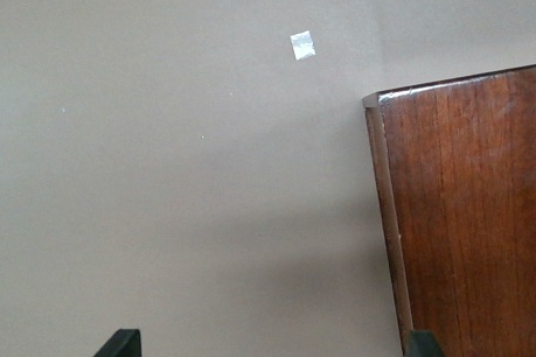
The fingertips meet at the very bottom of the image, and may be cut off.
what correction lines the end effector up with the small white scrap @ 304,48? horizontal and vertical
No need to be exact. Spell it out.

right by ten millimetres, up by one hundred seventy-four millimetres

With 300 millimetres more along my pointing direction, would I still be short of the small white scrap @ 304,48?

yes

